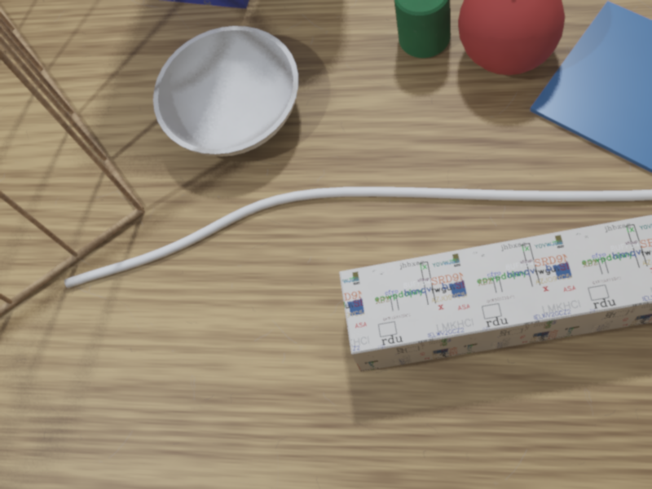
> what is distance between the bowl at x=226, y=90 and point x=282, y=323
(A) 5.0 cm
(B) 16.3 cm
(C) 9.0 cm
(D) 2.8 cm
B
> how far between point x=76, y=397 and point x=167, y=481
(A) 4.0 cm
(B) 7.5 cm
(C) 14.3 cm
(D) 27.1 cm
B
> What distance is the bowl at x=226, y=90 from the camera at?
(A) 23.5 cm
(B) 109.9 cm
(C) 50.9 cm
C
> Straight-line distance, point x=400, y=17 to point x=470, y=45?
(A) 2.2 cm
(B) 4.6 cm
B
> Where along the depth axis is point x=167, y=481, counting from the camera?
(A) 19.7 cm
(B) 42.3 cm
B
